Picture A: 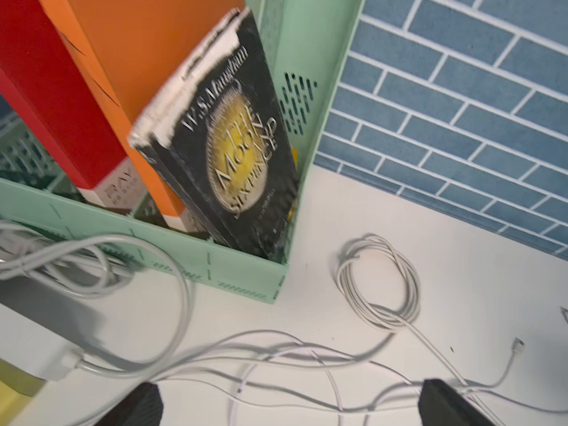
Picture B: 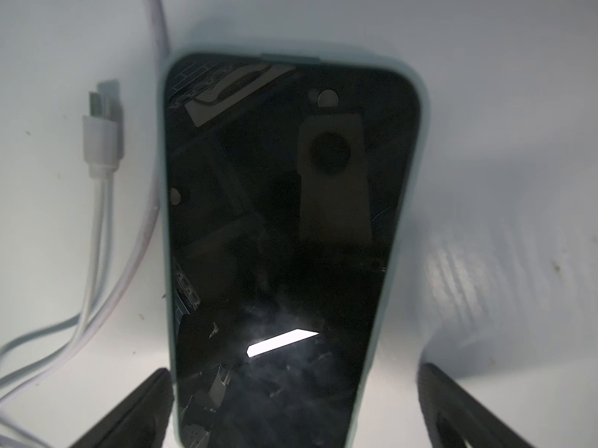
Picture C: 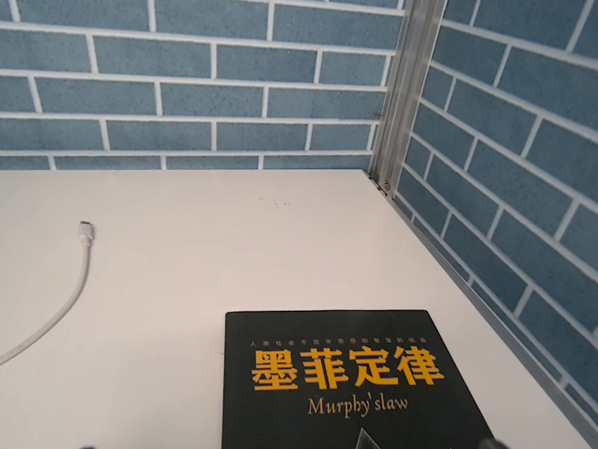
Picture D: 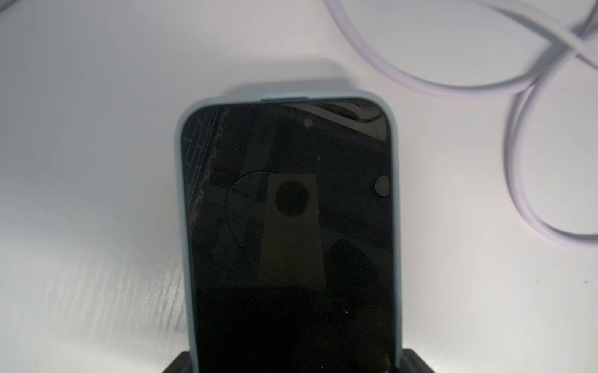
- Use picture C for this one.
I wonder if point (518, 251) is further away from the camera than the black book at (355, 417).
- yep
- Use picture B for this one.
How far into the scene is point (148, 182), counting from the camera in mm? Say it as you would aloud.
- eighty-nine millimetres
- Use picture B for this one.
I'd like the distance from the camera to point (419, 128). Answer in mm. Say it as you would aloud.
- seventy-six millimetres
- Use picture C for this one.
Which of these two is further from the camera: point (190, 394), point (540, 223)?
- point (540, 223)
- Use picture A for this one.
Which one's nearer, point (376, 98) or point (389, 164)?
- point (376, 98)
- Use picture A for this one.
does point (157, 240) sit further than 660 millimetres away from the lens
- nope
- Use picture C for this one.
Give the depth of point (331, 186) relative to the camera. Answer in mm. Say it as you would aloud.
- four hundred seventy-two millimetres
